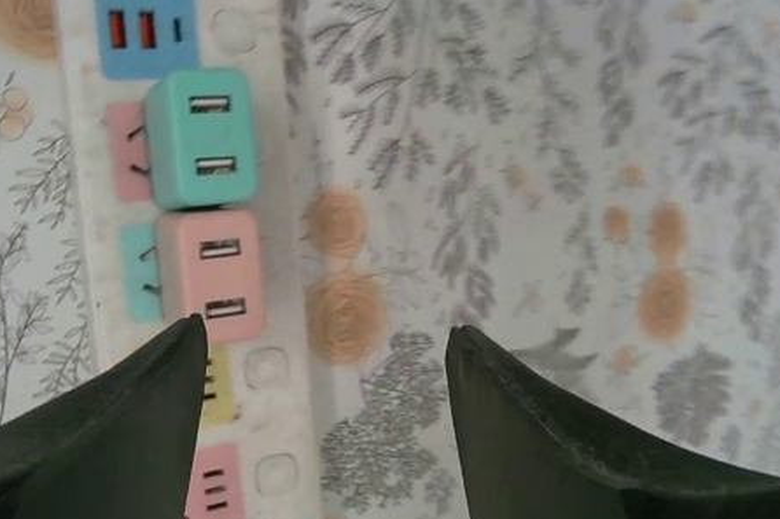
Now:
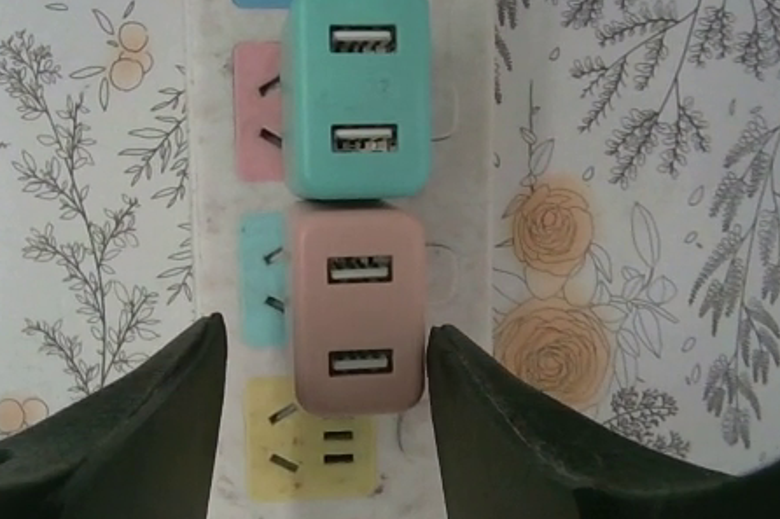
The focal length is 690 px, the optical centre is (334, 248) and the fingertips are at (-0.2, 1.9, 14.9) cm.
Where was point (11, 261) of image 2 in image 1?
out of view
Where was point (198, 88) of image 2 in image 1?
[82, 137]
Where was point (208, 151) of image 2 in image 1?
[93, 182]
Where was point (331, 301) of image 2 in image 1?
[203, 271]
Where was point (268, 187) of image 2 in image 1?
[139, 206]
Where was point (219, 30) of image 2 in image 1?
[95, 95]
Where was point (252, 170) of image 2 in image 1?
[126, 194]
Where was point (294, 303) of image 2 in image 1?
[170, 282]
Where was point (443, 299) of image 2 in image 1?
[270, 271]
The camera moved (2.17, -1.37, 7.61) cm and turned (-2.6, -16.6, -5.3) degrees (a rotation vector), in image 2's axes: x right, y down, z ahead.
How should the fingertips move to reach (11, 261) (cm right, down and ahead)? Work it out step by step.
Match in image 1: out of view, so can't triangulate
Depth by eye ≈ 19.6 cm
Right of the camera = (x - centre x) · depth / focal length = (11 - 334) · 19.6 / 690 = -9.2 cm
Down from the camera = (y - centre y) · depth / focal length = (261 - 248) · 19.6 / 690 = 0.4 cm
Offset = (right, down, depth) - fingertips = (-9.2, 0.4, 19.6) - (-0.2, 1.9, 14.9) = (-9.0, -1.5, 4.7) cm
Between the fingers? no
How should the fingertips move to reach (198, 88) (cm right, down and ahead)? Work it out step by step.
Match in image 1: (82, 137)
Lens distortion: small
With the camera's turn undone = (82, 137) rotated by (2.6, 16.6, 5.3) degrees = (303, 99)
Shift in x = 303 - 198 = 105 px
Pixels from centre = 303 - 334 = -31 px
Depth = (focal length · move right - pixels from centre · move ahead) / shift = (690 · 2.17 - (-31) · 7.61) / 105 = (1497.3 - (-235.91)) / 105 = 1733.21 / 105 = 16.5 cm
Right of the camera = (x - centre x) · depth / focal length = (198 - 334) · 16.5 / 690 = -3.3 cm
Down from the camera = (y - centre y) · depth / focal length = (88 - 248) · 16.5 / 690 = -3.8 cm
Offset = (right, down, depth) - fingertips = (-3.3, -3.8, 16.5) - (-0.2, 1.9, 14.9) = (-3.1, -5.7, 1.6) cm
Between the fingers? no
